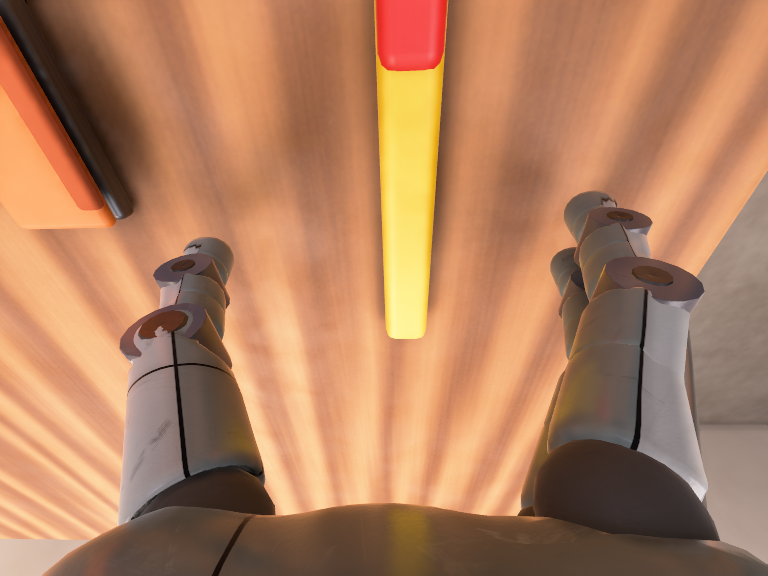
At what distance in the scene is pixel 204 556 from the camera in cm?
3.2

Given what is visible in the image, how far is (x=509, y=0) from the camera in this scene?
10.1 cm

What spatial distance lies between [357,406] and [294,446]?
8.4cm

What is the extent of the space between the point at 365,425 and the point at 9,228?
23.8 centimetres

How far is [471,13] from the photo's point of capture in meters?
0.10

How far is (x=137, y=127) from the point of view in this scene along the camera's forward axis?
0.409 feet

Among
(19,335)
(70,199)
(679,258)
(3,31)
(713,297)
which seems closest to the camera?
(3,31)

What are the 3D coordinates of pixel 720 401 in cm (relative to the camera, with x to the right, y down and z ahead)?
(152.8, 51.5, 141.4)

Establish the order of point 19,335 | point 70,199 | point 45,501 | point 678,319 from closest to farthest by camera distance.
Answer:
point 678,319
point 70,199
point 19,335
point 45,501

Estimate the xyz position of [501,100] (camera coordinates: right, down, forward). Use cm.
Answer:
(4.4, -7.1, 11.7)

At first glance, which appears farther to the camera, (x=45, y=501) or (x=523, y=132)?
(x=45, y=501)

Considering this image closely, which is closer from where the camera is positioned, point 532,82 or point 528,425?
point 532,82

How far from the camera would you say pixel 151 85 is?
0.381 ft

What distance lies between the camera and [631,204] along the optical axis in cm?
14.0

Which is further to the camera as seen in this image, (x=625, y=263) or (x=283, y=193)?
(x=283, y=193)

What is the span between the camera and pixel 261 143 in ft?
0.42

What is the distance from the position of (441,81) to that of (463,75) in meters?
0.02

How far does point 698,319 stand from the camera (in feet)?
3.71

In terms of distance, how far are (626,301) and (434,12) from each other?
0.09 meters

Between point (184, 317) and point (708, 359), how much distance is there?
181.6cm

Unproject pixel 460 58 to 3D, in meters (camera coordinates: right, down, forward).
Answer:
(0.027, -0.081, 0.110)

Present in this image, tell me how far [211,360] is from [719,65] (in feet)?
0.62

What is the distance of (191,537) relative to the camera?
3.5cm
